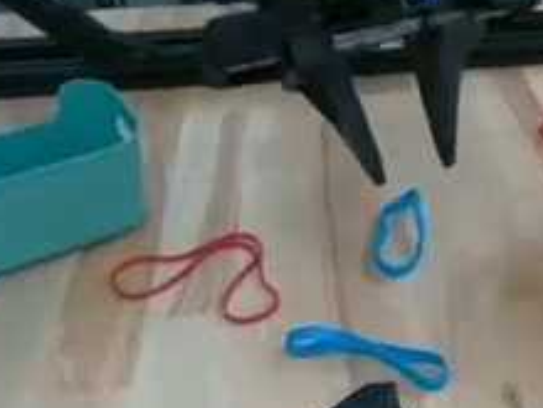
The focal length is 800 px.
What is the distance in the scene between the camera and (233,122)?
61.2 centimetres

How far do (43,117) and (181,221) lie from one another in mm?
192

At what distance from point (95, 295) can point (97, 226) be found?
4.6 cm

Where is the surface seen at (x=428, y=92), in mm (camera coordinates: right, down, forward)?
(90, -64, 462)

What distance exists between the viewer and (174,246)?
486 mm

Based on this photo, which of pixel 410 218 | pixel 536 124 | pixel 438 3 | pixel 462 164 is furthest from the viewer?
pixel 536 124

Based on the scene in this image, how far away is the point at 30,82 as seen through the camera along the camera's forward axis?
67.7 cm

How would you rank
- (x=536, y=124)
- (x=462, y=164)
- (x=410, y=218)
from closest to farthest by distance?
1. (x=410, y=218)
2. (x=462, y=164)
3. (x=536, y=124)

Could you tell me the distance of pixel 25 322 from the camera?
442 mm

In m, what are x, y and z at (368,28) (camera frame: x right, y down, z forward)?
(0.052, -0.092, 0.432)

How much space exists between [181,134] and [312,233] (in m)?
0.164

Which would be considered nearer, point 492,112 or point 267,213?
point 267,213

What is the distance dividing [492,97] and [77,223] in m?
0.316

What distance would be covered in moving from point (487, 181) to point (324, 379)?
19.8 cm

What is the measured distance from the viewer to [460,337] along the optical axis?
0.386 metres

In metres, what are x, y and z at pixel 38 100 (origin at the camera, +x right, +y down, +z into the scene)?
(-0.167, -0.075, 0.674)

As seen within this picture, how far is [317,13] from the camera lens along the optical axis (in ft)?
1.393

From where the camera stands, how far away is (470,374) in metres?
0.363

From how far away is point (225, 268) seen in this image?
461 mm

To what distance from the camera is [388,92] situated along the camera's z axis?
2.069 feet

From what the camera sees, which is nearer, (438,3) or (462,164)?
(438,3)

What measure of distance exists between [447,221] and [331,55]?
4.71 inches
